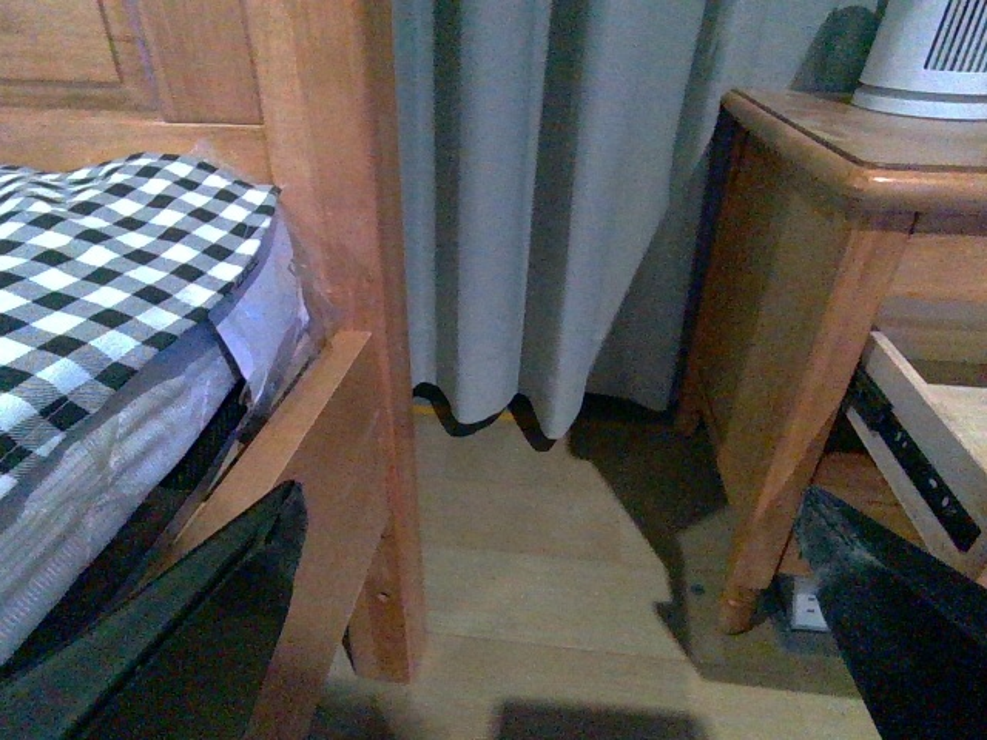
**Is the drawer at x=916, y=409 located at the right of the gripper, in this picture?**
yep

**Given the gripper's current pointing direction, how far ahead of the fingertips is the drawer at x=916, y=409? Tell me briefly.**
9.8 inches or so.

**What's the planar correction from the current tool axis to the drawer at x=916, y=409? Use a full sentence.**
It's 10.3 inches right and 5.6 inches down in the gripper's frame.

